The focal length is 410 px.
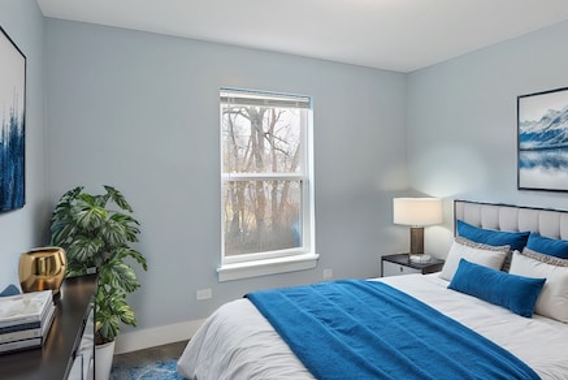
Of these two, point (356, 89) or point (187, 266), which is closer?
point (187, 266)

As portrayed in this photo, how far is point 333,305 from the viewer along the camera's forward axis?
261cm

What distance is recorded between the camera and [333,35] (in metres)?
3.36

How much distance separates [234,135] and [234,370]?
7.46 ft

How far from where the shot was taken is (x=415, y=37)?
10.9ft

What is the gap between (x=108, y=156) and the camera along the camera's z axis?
11.0ft

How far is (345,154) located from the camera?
13.9 feet

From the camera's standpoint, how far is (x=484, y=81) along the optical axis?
3546mm

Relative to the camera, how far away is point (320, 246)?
4164mm

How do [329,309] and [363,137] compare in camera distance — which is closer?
[329,309]

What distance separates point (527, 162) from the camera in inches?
124

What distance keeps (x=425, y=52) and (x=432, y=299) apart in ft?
7.69

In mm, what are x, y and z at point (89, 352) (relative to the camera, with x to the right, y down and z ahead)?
(-1033, 865, 2332)

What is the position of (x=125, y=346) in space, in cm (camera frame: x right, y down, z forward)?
(-125, 125, 344)

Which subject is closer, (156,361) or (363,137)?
(156,361)

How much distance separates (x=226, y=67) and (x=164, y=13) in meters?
0.79

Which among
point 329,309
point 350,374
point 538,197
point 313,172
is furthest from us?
point 313,172

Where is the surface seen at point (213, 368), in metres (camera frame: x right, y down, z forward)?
(-0.38, 1.01, 2.39)

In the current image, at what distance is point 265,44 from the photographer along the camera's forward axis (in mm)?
3636

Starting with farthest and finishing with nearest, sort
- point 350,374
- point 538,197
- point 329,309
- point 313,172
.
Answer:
1. point 313,172
2. point 538,197
3. point 329,309
4. point 350,374

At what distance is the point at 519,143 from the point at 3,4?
11.6ft

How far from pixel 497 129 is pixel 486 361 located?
231 cm

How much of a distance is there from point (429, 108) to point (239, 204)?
224cm
